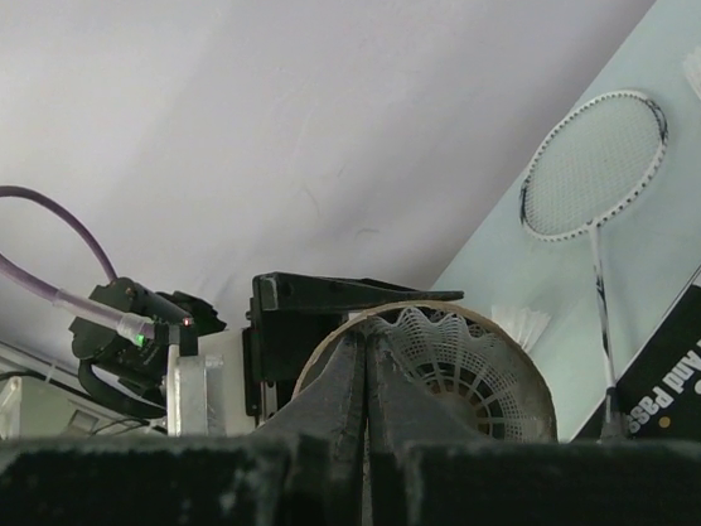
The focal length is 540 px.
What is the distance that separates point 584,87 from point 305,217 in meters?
0.463

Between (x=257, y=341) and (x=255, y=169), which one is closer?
(x=257, y=341)

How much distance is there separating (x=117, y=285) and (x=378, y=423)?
0.968ft

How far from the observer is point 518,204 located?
2.433ft

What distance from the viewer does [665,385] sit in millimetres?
421

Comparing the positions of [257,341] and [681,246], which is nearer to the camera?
[257,341]

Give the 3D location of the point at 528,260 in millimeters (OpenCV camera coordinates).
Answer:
(219, -3, 658)

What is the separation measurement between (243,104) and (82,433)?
0.522m

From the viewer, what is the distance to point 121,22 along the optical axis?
2.146 feet

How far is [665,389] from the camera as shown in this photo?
0.419 metres

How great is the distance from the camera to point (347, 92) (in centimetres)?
74.1

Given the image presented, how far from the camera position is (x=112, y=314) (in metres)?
0.268

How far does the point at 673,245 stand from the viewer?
496mm

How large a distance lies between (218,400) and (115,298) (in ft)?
0.376

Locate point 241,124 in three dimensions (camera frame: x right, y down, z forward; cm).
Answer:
(-14.3, -18.2, 72.4)

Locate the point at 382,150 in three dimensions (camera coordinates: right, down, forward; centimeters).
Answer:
(4.6, -16.0, 77.9)

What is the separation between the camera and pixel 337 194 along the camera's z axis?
0.787 metres

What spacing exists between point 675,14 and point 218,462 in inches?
33.54

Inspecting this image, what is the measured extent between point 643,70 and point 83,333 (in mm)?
698

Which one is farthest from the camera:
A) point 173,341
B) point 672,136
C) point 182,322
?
point 672,136

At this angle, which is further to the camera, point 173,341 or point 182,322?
point 182,322

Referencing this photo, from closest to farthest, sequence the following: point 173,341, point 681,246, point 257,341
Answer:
point 173,341
point 257,341
point 681,246

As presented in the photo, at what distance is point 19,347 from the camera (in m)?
0.748
